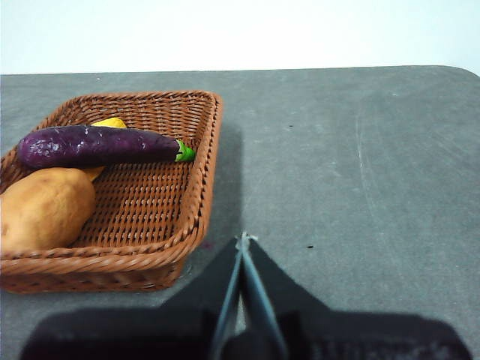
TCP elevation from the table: 116 mm
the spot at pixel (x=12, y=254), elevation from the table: 63 mm
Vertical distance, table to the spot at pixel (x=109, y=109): 47 mm
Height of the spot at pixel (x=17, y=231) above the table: 55 mm
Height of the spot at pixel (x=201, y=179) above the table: 61 mm
